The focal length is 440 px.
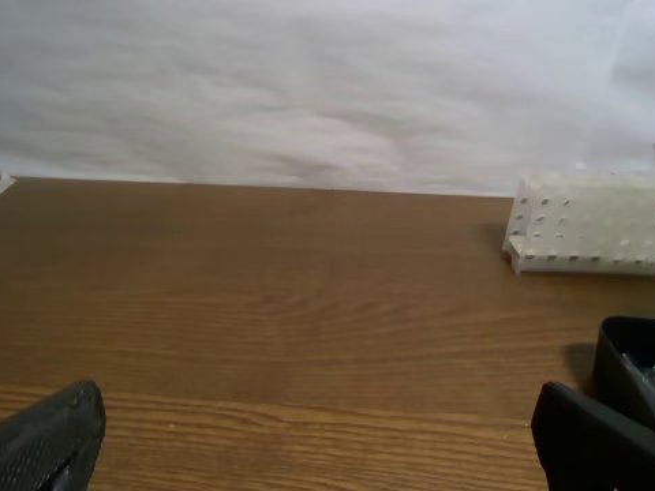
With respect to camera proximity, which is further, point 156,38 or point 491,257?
point 156,38

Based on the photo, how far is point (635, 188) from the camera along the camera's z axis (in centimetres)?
42.6

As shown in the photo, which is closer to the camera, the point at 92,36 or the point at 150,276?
the point at 150,276

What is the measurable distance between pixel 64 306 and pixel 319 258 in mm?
249

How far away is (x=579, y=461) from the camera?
80 mm

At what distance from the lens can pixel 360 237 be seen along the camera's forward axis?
51.7 cm

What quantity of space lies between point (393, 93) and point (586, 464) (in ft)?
1.785

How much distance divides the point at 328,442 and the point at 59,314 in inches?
10.62

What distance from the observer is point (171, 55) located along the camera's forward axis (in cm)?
56.2

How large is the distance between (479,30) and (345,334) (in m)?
0.399

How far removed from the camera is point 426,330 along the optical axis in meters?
0.381

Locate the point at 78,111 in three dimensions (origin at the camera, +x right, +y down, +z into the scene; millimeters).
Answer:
(-349, -188, 607)

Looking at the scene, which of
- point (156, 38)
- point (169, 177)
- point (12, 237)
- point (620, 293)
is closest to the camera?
point (620, 293)

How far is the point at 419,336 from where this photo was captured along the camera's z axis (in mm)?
374

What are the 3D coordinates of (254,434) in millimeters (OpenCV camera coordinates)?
(-48, 124, 288)

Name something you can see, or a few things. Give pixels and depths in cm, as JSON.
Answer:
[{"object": "rack", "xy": [612, 225], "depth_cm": 43.8}, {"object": "white wall", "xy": [299, 82], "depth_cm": 56.7}]

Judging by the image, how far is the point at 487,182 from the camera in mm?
622

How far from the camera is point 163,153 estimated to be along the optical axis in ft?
2.066
